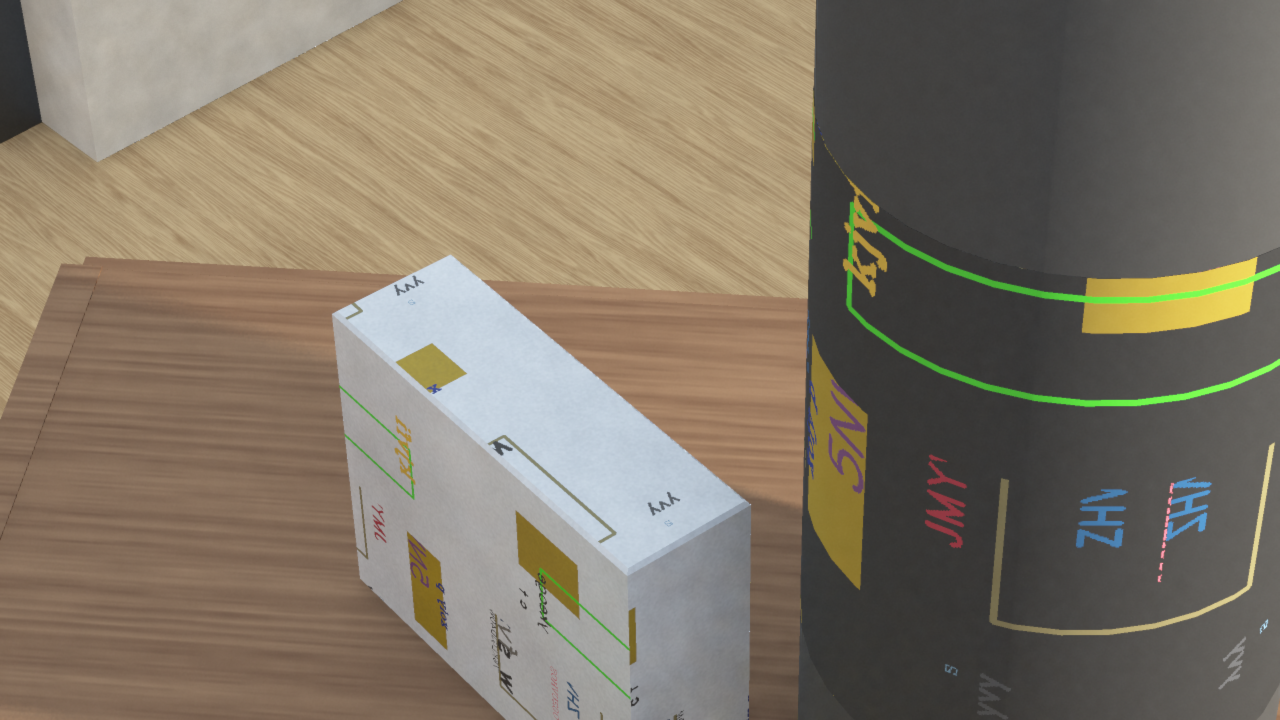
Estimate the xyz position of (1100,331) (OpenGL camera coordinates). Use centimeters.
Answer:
(6.9, 0.4, -46.4)

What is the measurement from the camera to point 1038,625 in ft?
1.663

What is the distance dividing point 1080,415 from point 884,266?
0.123 feet

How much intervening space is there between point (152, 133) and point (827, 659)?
2403 millimetres

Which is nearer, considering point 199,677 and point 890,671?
point 890,671

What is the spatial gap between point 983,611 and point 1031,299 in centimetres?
6.8

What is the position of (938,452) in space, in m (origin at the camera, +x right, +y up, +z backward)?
(0.047, -0.015, -0.491)

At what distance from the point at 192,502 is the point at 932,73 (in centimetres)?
25.3

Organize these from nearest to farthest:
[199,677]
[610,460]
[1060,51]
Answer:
[1060,51] → [610,460] → [199,677]

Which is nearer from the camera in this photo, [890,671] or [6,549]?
[890,671]

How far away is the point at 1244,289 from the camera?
1.523 ft

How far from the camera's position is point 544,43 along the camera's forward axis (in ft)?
9.792

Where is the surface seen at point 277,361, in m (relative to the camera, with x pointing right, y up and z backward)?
(-0.079, 0.000, -0.682)

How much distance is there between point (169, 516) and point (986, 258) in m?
0.242

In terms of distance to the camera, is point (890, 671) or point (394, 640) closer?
point (890, 671)

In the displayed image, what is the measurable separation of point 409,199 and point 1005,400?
2349 millimetres

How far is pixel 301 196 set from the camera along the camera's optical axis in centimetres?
281.3

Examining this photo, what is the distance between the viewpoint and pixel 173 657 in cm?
61.6

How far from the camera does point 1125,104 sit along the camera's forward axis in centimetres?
43.7

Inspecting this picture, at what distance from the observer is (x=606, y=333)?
2.256 feet

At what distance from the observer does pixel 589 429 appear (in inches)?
21.97

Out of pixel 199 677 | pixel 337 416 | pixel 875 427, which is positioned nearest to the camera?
pixel 875 427

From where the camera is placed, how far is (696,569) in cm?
54.4
